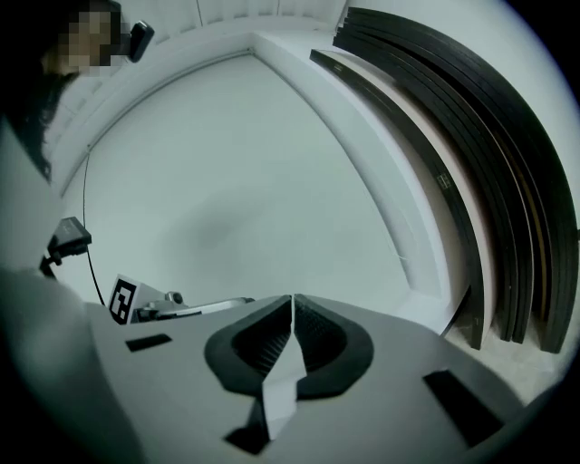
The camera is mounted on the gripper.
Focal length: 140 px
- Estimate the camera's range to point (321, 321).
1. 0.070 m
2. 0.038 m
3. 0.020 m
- 1. 0.070 m
